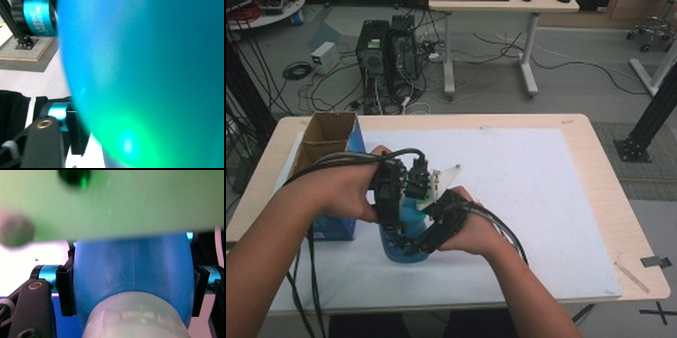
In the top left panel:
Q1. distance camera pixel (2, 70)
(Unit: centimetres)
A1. Around 137.5 centimetres.

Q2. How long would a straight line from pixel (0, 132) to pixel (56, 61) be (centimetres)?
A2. It's about 115.3 centimetres.

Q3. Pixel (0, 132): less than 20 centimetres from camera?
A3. no

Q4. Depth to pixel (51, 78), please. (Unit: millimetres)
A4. I'd say 1242 millimetres.

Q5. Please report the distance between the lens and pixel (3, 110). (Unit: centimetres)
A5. Close to 34.5 centimetres.

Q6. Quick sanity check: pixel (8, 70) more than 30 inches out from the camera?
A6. yes

